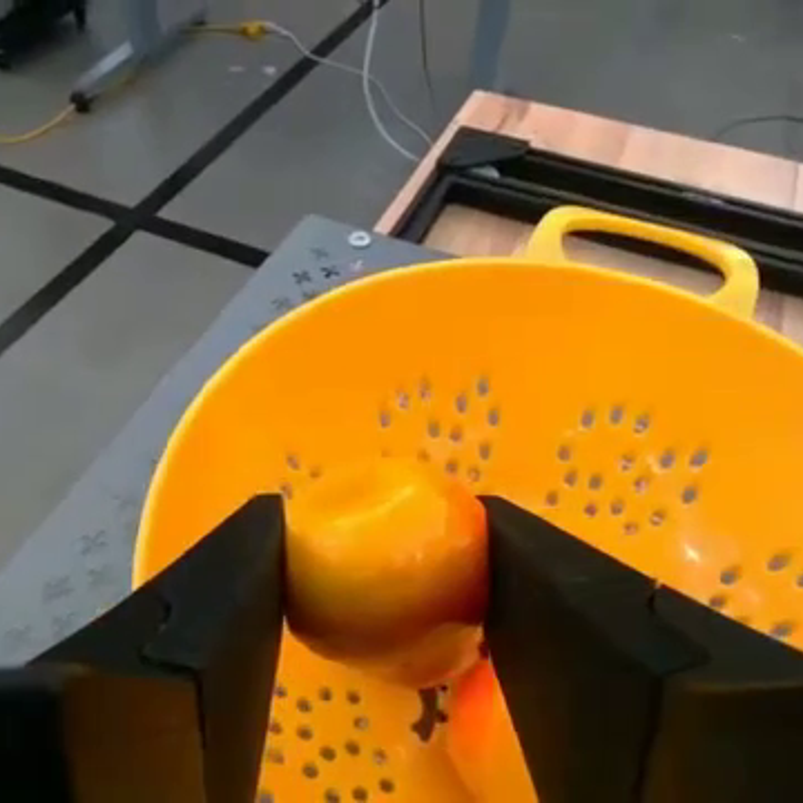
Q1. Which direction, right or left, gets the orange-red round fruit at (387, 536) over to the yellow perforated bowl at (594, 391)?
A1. right

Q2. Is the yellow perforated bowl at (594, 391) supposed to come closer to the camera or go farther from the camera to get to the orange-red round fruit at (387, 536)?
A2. closer

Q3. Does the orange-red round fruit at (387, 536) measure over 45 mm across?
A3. no

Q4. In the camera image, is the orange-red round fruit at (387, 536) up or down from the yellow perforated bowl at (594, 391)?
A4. down

